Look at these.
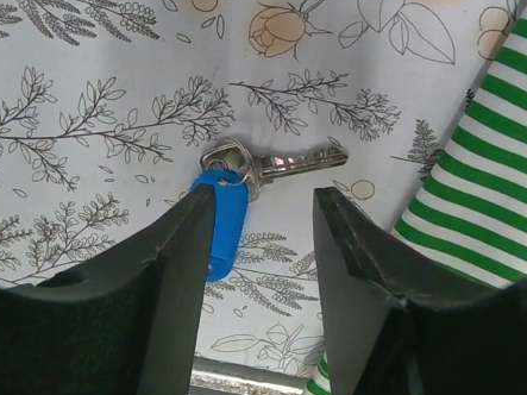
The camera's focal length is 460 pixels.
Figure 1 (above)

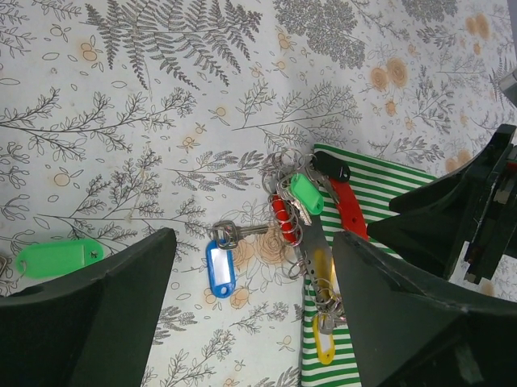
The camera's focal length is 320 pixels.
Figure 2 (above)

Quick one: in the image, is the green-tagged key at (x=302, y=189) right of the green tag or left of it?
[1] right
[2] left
[1]
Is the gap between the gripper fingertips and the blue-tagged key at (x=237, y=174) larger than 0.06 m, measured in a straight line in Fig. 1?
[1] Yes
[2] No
[2]
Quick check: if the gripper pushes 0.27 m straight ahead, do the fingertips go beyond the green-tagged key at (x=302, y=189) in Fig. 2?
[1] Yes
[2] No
[1]
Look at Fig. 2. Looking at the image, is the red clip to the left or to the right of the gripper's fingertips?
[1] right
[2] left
[1]
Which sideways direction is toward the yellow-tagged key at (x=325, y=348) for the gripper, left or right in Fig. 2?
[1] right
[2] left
[1]
